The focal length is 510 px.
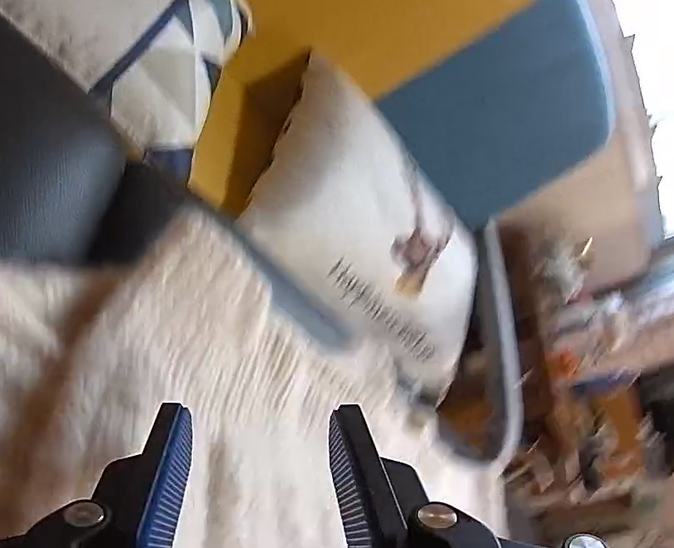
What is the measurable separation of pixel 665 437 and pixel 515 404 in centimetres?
215.8

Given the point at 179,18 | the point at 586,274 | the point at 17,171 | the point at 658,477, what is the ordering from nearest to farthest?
the point at 17,171, the point at 179,18, the point at 586,274, the point at 658,477

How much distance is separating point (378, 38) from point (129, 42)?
42.4 cm

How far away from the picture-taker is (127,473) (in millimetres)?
85

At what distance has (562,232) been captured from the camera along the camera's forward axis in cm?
143.7

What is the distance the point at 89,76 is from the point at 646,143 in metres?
1.417

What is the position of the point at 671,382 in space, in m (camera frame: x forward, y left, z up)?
(2.115, -1.685, -0.515)

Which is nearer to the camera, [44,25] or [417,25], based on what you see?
[44,25]

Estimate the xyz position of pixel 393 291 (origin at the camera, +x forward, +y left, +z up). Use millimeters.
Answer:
(734, -81, -25)

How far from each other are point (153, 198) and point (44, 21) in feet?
0.841

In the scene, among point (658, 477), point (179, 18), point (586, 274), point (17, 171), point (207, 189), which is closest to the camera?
point (17, 171)

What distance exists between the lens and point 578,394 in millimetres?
1780

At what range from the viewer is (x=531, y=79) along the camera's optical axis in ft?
2.597

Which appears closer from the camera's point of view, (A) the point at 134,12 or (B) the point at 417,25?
(A) the point at 134,12

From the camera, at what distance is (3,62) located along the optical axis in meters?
0.171

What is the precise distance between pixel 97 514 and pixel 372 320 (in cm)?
67.1

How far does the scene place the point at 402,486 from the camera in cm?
9.7

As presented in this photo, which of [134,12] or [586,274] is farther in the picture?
[586,274]

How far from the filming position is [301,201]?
612 mm

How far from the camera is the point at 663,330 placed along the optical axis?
4.822 ft

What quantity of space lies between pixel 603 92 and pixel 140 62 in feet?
2.715

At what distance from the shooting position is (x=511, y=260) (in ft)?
4.759

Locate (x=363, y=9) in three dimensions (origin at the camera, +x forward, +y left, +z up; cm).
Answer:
(67.3, -5.0, 38.1)
